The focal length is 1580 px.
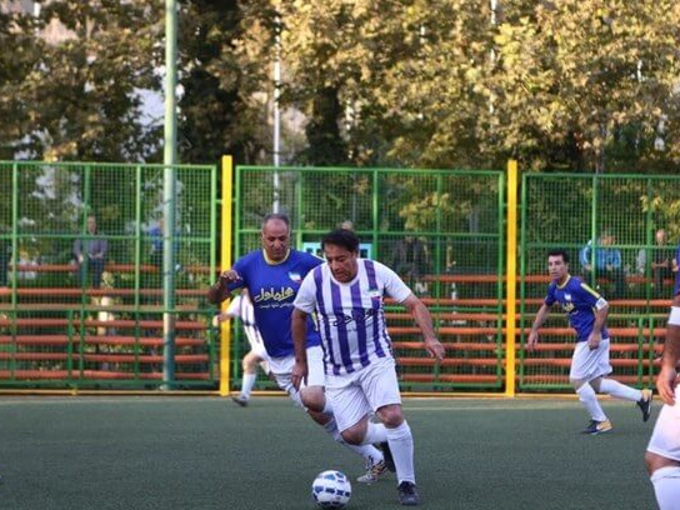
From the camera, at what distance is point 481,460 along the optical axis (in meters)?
13.2

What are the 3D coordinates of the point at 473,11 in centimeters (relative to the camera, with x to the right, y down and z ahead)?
(235, -429, 2797)

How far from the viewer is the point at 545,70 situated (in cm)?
2694

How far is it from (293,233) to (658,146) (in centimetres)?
898

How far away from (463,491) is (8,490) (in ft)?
10.4

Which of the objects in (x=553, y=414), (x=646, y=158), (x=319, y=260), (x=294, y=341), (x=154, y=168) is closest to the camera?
(x=294, y=341)

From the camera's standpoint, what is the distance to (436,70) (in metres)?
27.9

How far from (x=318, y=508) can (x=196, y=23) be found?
20582 millimetres

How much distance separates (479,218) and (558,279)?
20.8 ft

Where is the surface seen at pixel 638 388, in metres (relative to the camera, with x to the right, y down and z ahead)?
(4.35, 1.94, 23.03)

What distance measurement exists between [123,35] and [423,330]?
764 inches

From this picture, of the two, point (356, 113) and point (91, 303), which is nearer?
point (91, 303)

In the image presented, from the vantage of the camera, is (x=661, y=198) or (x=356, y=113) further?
(x=356, y=113)

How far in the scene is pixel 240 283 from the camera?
41.1 ft

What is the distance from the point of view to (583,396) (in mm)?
16656

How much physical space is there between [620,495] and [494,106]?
1721cm

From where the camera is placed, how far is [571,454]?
13.9 meters

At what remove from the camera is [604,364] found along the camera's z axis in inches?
674

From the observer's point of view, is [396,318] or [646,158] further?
[646,158]

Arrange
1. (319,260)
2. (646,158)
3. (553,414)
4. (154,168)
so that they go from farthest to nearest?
(646,158) > (154,168) > (553,414) > (319,260)

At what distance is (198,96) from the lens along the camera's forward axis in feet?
97.0

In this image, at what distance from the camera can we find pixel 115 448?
564 inches

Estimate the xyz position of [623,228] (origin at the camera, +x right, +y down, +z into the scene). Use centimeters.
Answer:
(415, -39, 2321)
